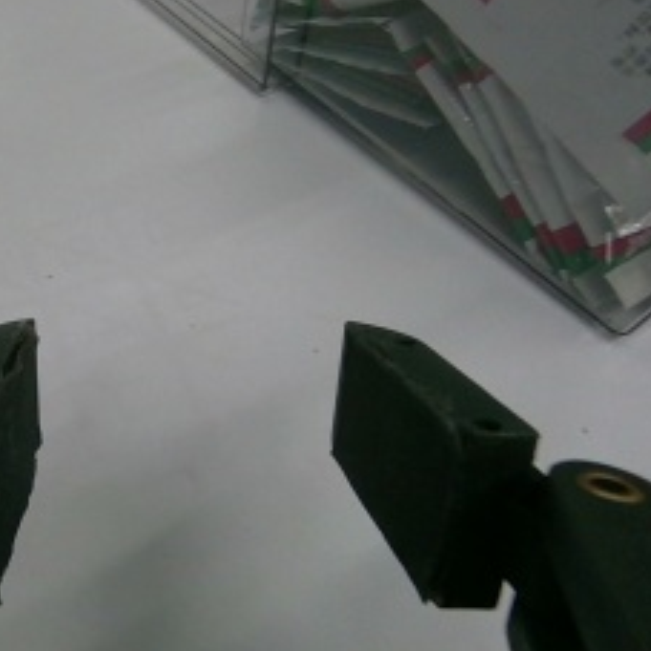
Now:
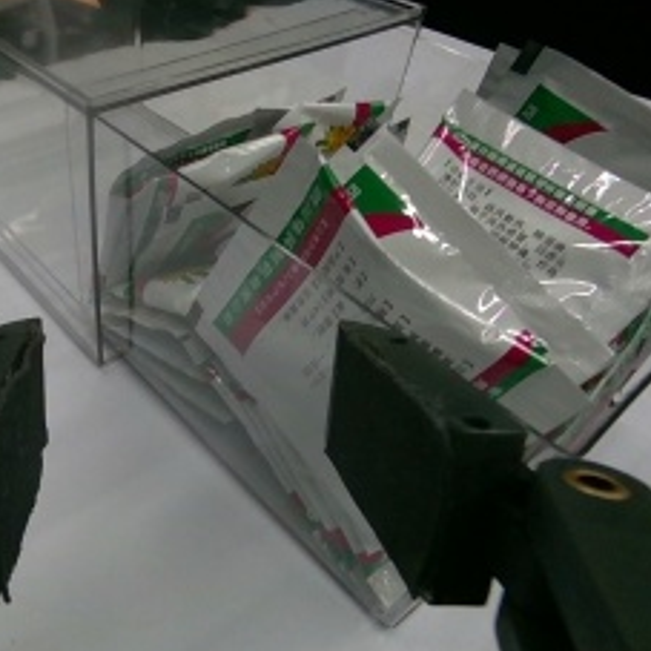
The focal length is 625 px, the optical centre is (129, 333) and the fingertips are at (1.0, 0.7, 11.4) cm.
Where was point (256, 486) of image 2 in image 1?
[457, 198]
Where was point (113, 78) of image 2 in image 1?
out of view
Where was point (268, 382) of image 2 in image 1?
[508, 37]
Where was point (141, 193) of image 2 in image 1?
out of view
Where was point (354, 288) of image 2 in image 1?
out of view
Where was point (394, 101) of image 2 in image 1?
out of view
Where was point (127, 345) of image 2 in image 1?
[297, 65]
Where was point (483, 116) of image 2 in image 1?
out of view
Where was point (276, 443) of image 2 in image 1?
[503, 130]
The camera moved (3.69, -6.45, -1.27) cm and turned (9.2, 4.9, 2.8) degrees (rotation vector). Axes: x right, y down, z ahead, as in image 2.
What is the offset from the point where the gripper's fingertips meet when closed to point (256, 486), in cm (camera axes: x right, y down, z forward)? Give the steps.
Same point in image 1: (457, 198)
Lens distortion: small
Without the rotation = (457, 198) rotated by (-9.2, -4.9, -2.8) degrees = (381, 290)
Parallax in y = 290 - 486 = -196 px
Pixels from centre = 290 - 333 = -43 px
Depth = (focal length × move down - pixels from centre × move ahead) / parallax = (625 × (-6.45) - (-43) × (-1.27)) / (-196) = (-4031.25 - 54.61) / (-196) = -4085.86 / (-196) = 20.8 cm
Right of the camera = (x - centre x) × depth / focal length = (256 - 129) × 20.8 / 625 = 4.2 cm
Down from the camera = (y - centre y) × depth / focal length = (486 - 333) × 20.8 / 625 = 5.1 cm
Offset = (right, down, depth) - fingertips = (4.2, 5.1, 20.8) - (1.0, 0.7, 11.4) = (3.2, 4.4, 9.4) cm
Is that point where the fingertips would close? no
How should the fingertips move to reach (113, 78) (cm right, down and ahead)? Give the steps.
Same point in image 1: out of view, so can't triangulate
Depth ≈ 18.9 cm
Right of the camera = (x - centre x) × depth / focal length = (113 - 129) × 18.9 / 625 = -0.5 cm
Down from the camera = (y - centre y) × depth / focal length = (78 - 333) × 18.9 / 625 = -7.7 cm
Offset = (right, down, depth) - fingertips = (-0.5, -7.7, 18.9) - (1.0, 0.7, 11.4) = (-1.5, -8.4, 7.5) cm
Is that point where the fingertips would close? no
